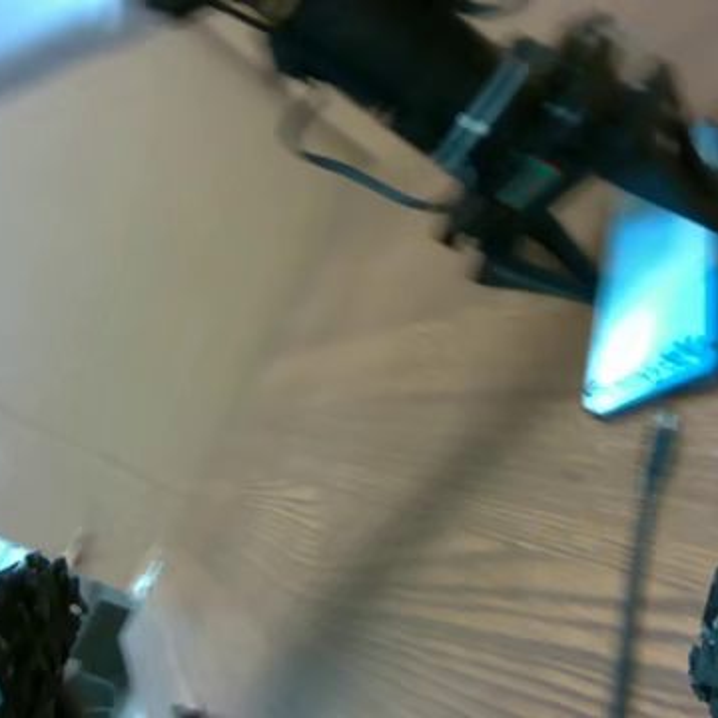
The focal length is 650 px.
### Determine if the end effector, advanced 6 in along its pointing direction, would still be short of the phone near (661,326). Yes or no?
yes

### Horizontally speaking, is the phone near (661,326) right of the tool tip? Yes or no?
yes

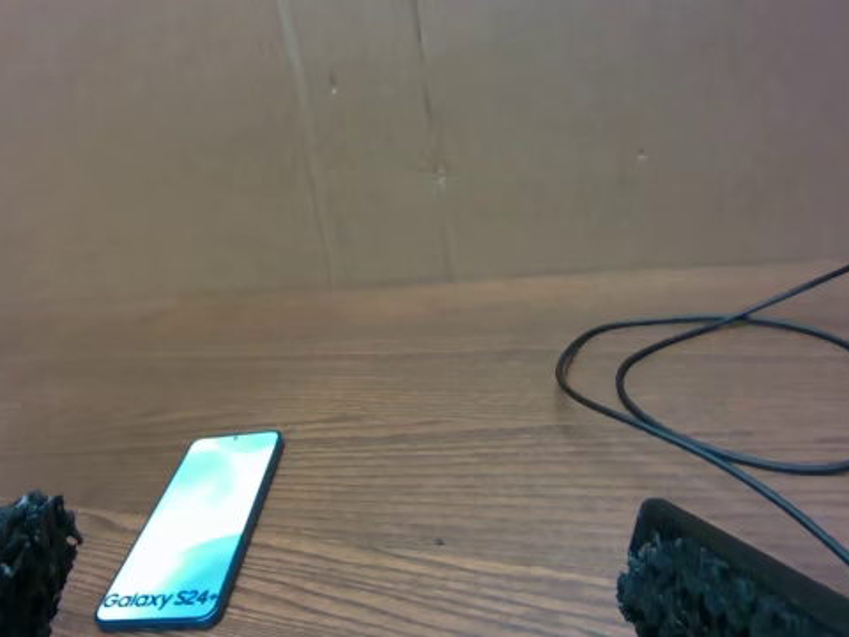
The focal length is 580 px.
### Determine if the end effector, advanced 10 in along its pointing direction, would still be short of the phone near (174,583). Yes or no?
no

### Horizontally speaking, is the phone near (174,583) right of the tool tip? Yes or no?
no

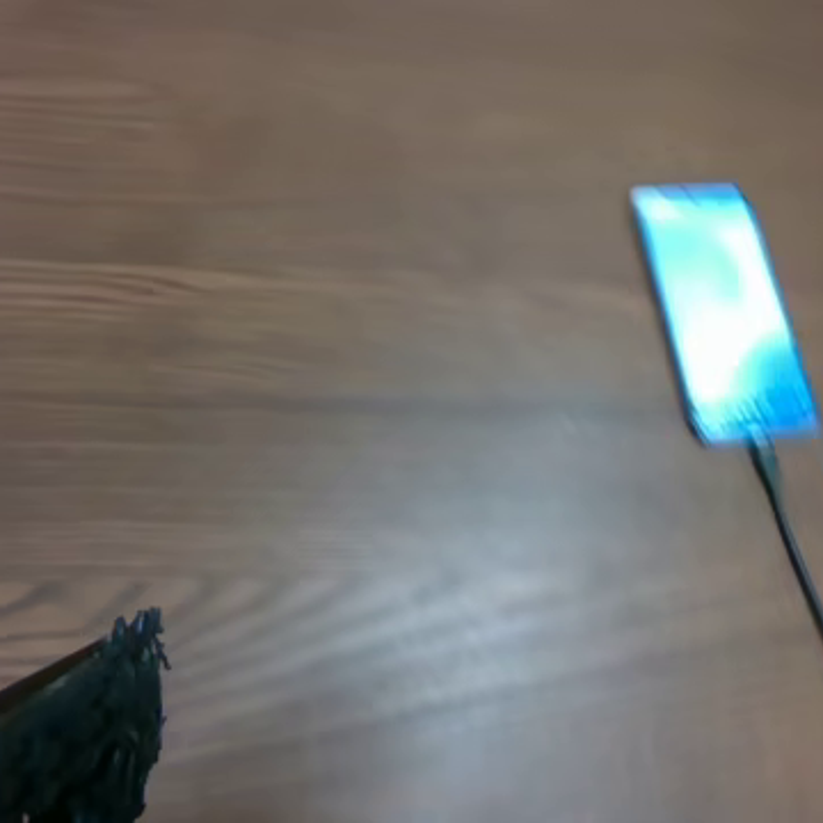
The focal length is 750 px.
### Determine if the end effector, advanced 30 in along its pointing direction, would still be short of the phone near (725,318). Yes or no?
no

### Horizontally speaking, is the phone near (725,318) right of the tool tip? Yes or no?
yes

